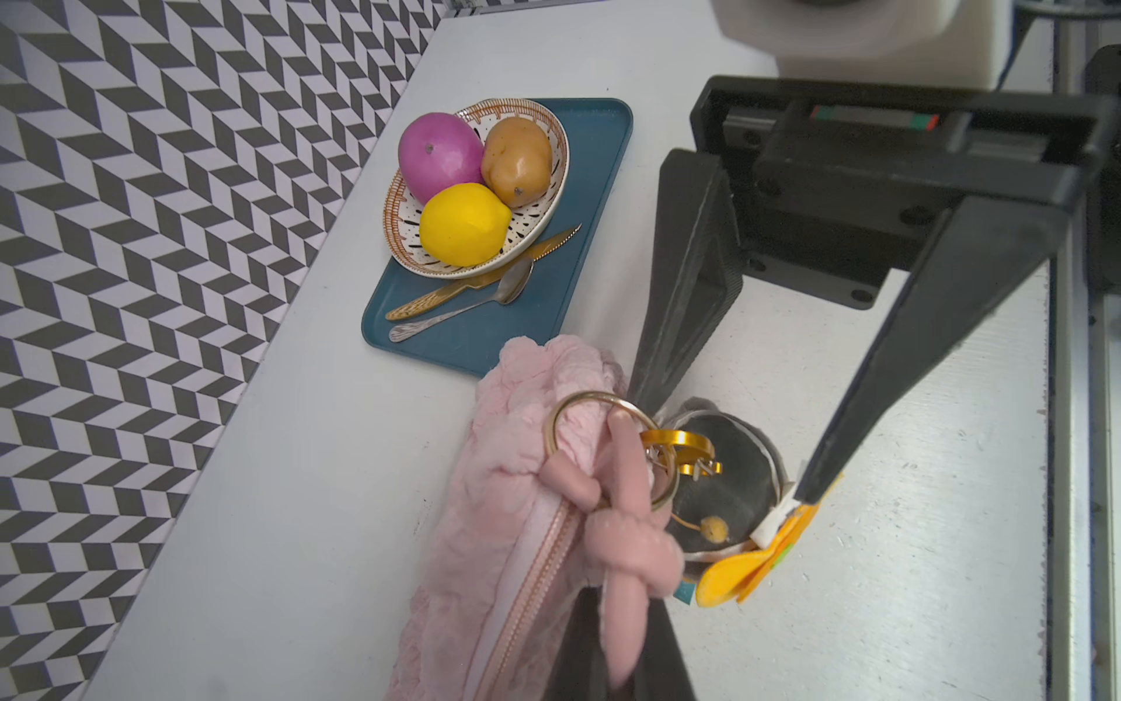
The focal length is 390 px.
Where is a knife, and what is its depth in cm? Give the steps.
Position in the image: (426, 302)
Edges: (389, 320), (570, 238)
Size in pixels = sqrt((570 - 389)**2 + (320 - 238)**2) = 199 px
Actual size ~ 19.6 cm
Distance from the camera = focal length * actual size / size in pixels = 390 * 19.6 / 199 = 38.4 cm
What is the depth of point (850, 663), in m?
0.226
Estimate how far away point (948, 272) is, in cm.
8.7
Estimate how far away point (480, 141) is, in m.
0.361
